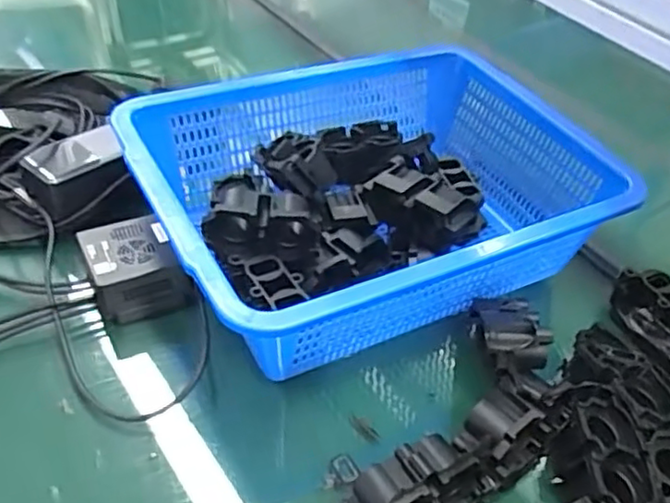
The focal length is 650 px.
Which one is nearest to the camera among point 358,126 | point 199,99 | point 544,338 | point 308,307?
point 308,307

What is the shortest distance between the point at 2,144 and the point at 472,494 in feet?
1.932

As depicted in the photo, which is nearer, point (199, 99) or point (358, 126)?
point (199, 99)

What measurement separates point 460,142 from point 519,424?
0.394 meters

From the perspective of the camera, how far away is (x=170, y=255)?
1.908 feet

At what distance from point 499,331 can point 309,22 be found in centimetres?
159.6

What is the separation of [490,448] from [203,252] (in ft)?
0.815

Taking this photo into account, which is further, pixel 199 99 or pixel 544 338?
pixel 199 99

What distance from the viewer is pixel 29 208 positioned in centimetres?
68.7

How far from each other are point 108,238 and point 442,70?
1.341 feet

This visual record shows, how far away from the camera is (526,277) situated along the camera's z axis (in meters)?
0.613

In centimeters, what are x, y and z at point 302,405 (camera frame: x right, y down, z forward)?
(-2.7, 13.1, 54.8)

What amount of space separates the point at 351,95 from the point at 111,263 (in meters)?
0.313

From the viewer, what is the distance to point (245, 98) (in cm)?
66.9

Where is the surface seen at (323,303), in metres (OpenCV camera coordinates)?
(-0.007, 0.035, 0.434)

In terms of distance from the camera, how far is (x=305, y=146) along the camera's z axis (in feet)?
2.116

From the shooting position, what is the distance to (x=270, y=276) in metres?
0.555

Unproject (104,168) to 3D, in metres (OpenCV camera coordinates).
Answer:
(-0.220, -0.078, 0.655)

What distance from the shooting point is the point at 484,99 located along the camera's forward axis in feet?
2.367

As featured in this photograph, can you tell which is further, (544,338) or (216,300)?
(544,338)

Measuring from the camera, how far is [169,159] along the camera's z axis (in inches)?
25.89

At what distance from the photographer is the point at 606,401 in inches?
18.92

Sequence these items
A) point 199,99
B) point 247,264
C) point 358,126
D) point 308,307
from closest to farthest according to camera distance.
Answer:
1. point 308,307
2. point 247,264
3. point 199,99
4. point 358,126
